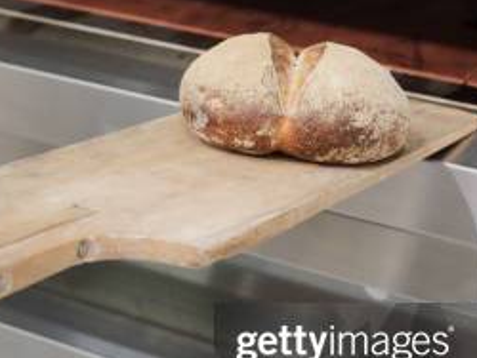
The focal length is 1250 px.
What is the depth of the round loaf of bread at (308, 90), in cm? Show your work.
Endpoints: (179, 84), (410, 113)
Physical span ~ 15.2 cm
Span in the image = sqrt((410 - 179)**2 + (113 - 84)**2) = 233 px
Distance = focal length * physical span / span in the image = 1250 * 15.2 / 233 = 81.5 cm
